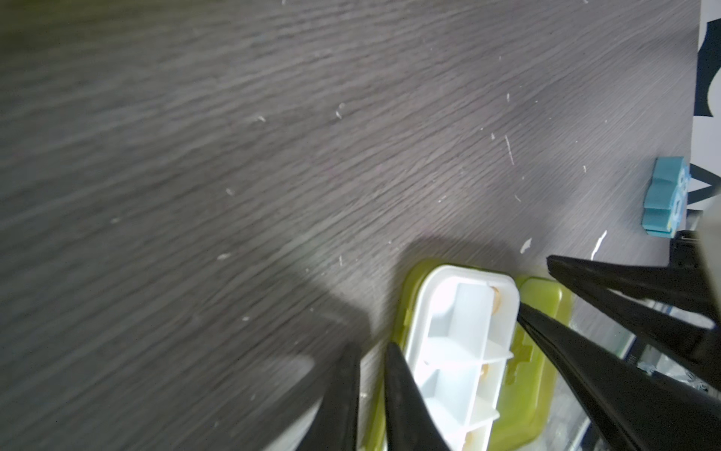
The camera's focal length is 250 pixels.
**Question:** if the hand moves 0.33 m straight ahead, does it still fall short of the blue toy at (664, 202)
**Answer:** no

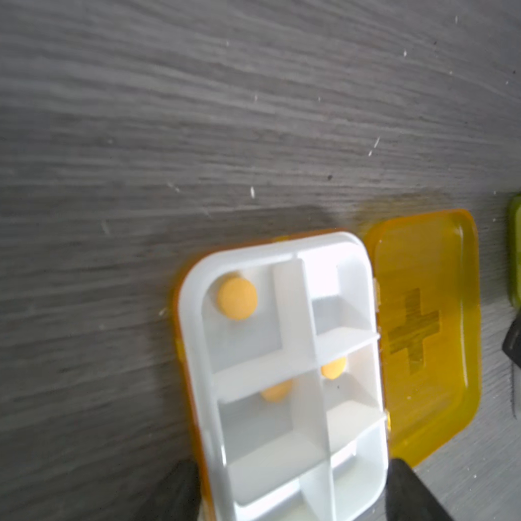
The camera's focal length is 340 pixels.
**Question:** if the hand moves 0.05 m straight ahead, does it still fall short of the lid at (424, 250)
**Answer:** yes

